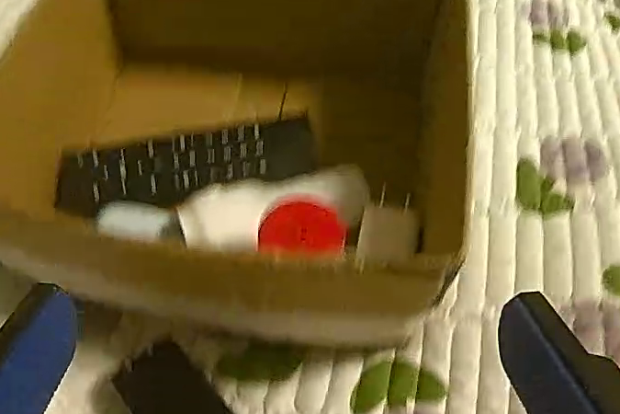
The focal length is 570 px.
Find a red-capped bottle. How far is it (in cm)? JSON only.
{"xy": [291, 221], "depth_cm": 23.0}
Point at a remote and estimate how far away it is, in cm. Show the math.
Location: (190, 161)
Endpoints: (55, 192), (315, 147)
Apparent span = √((315 - 55)² + (192 - 147)²) = 264 px
Real span ≈ 15.4 cm
Depth = focal length · real span / apparent span = 570 · 15.4 / 264 = 33.2 cm
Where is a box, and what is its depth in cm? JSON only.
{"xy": [199, 281], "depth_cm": 20.9}
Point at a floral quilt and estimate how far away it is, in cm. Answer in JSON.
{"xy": [567, 106], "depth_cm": 34.3}
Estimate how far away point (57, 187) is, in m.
0.313
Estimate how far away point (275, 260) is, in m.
0.190
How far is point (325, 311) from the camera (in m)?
0.218
